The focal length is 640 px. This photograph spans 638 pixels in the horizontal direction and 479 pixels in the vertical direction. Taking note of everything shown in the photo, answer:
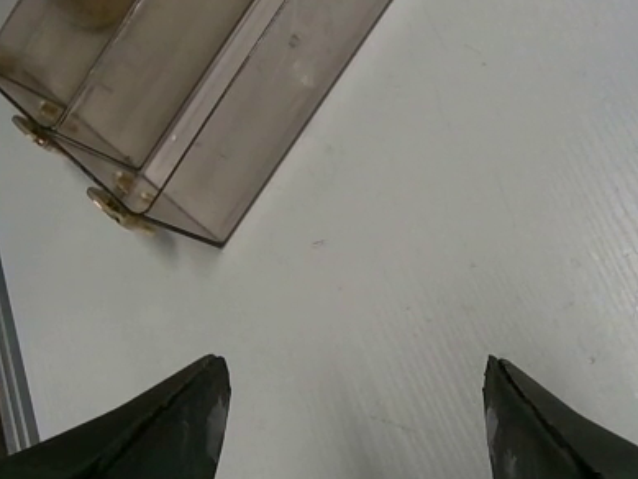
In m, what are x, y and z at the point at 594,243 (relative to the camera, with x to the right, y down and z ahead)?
(0.114, 0.001, 0.257)

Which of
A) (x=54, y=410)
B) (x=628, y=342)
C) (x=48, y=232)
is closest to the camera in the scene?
(x=628, y=342)

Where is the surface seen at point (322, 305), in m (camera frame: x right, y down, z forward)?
(0.002, 0.032, 0.310)

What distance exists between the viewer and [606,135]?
0.266m

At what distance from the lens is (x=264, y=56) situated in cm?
29.7

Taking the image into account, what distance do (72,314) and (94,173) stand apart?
0.337 feet

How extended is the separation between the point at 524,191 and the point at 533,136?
0.082ft

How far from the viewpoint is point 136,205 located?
0.322 m

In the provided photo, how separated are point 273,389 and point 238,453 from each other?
36 mm

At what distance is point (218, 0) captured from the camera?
36.6 cm

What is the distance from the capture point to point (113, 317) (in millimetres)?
371

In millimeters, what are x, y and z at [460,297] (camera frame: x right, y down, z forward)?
(62, 26, 278)

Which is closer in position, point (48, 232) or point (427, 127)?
point (427, 127)

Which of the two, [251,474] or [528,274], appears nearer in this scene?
[528,274]

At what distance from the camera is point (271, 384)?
0.312 meters

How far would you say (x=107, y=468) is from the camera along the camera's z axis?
0.290 feet

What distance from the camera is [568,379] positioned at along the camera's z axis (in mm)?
248

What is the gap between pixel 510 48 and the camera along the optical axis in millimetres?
297

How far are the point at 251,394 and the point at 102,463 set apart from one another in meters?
0.233

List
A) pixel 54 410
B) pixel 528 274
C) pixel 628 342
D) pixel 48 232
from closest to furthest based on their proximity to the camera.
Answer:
pixel 628 342 < pixel 528 274 < pixel 54 410 < pixel 48 232

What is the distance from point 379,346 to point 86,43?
0.900ft

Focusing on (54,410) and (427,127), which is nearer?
(427,127)

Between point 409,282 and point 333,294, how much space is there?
0.126 ft
